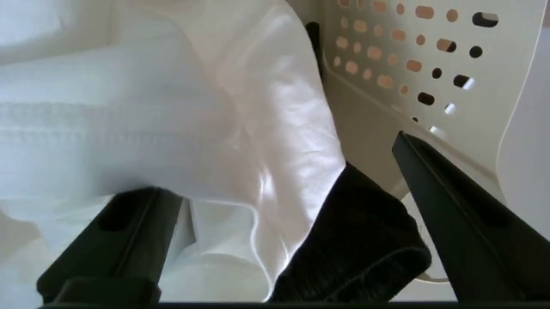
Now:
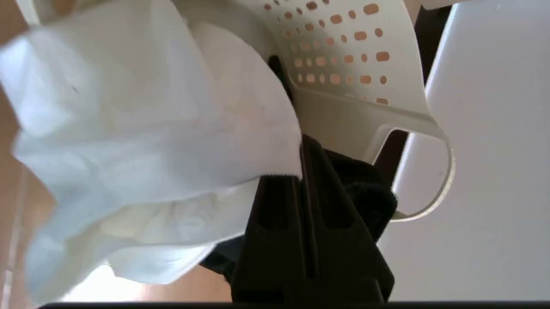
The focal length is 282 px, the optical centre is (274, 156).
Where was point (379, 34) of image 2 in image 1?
[474, 53]
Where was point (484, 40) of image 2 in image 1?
[539, 73]
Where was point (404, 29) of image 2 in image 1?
[514, 61]
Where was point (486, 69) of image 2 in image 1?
[528, 107]
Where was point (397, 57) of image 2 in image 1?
[484, 89]
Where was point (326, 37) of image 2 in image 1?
[395, 27]
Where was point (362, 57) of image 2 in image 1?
[434, 70]
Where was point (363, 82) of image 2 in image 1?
[422, 101]
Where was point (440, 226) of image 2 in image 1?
hidden
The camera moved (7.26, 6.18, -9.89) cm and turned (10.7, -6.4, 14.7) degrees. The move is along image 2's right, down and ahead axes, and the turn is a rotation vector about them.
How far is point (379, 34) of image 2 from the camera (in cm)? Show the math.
In image 1: (474, 53)
Lens distortion: small
With the camera's turn undone = (474, 53) rotated by (-10.7, 6.4, -14.7) degrees = (482, 52)
Disparity in x = 482 - 379 = 103 px
Pixels from centre = 482 - 274 = 208 px
Depth = (focal length * move right - pixels from centre * move ahead) / disparity = (282 * 7.26 - 208 * (-9.89)) / 103 = (2047.32 - (-2057.12)) / 103 = 4104.44 / 103 = 39.8 cm
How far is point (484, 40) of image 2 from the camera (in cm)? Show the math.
In image 1: (539, 73)
Lens distortion: small
With the camera's turn undone = (539, 73) rotated by (-10.7, 6.4, -14.7) degrees = (559, 51)
Disparity in x = 559 - 484 = 75 px
Pixels from centre = 559 - 274 = 285 px
Depth = (focal length * move right - pixels from centre * move ahead) / disparity = (282 * 7.26 - 285 * (-9.89)) / 75 = (2047.32 - (-2818.65)) / 75 = 4865.97 / 75 = 64.9 cm
